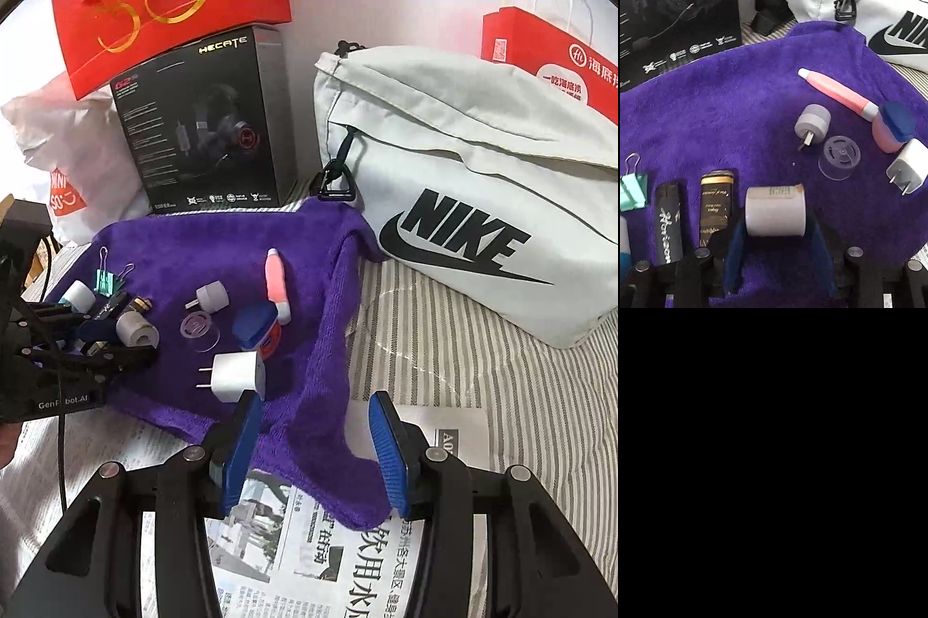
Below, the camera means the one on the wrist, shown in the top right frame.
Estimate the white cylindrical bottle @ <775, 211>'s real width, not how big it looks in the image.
Approx. 31 mm
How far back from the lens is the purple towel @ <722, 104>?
Approx. 176 mm
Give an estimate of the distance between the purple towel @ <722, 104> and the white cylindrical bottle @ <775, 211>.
Approx. 118 mm
